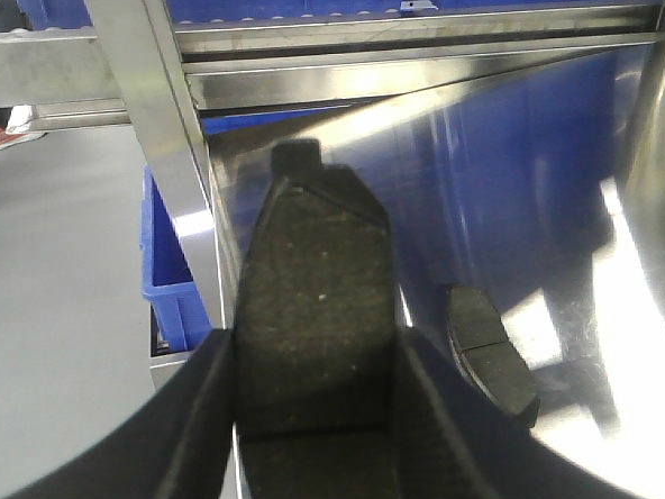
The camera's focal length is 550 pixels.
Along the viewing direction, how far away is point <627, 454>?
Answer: 31.4 centimetres
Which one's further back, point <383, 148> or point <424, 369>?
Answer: Point <383, 148>
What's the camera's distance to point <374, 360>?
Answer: 11.7 centimetres
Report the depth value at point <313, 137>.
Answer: 57.5 centimetres
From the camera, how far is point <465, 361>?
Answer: 35.5 centimetres
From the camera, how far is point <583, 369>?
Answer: 35.5 centimetres
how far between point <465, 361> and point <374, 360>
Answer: 25.4 centimetres
